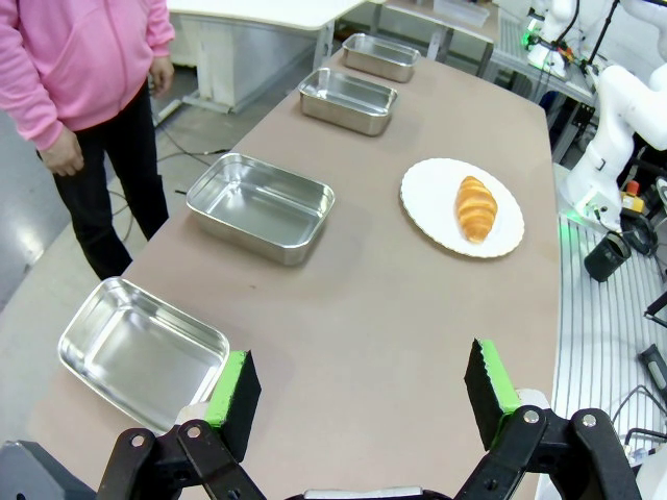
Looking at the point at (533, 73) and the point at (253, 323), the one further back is the point at (533, 73).
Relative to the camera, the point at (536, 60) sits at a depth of 133 cm.
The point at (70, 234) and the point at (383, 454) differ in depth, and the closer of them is the point at (383, 454).
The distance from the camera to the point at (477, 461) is 37 cm.
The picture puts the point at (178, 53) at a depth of 222 cm.
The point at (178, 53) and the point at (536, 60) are 223 cm apart.
